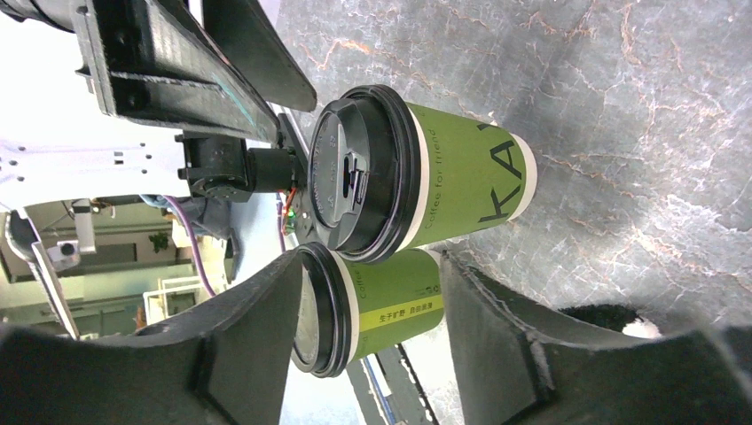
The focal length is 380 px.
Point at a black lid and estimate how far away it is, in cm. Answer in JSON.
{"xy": [364, 168], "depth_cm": 16.4}
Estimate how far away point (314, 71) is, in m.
0.496
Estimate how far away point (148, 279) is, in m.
5.241
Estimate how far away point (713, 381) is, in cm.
3.3
